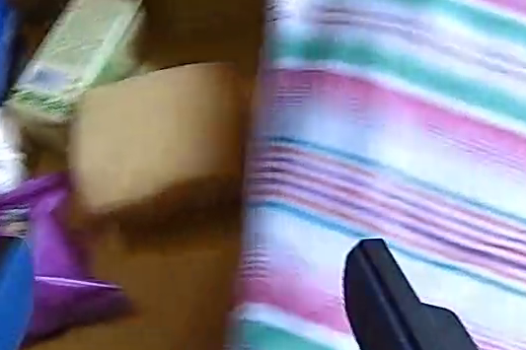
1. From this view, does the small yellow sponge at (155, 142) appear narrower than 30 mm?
No.
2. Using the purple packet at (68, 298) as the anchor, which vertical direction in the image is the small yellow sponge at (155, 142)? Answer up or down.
up
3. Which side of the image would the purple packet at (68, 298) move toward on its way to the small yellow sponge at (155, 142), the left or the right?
right
